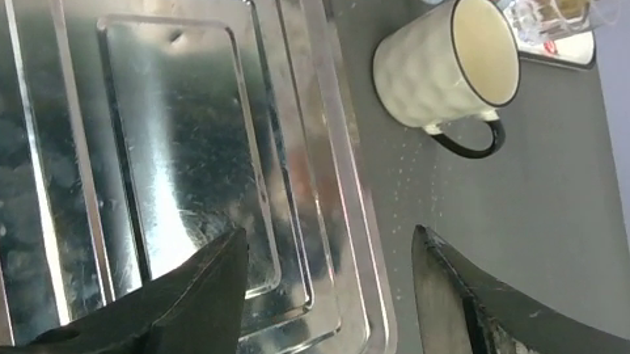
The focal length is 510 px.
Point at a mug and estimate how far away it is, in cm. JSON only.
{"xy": [447, 68], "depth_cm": 36.1}
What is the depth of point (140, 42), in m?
0.301
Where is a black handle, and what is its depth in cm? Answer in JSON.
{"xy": [497, 129], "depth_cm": 39.1}
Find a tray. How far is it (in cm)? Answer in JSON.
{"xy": [132, 92], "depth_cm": 29.3}
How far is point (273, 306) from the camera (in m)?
0.330
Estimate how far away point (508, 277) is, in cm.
50.3
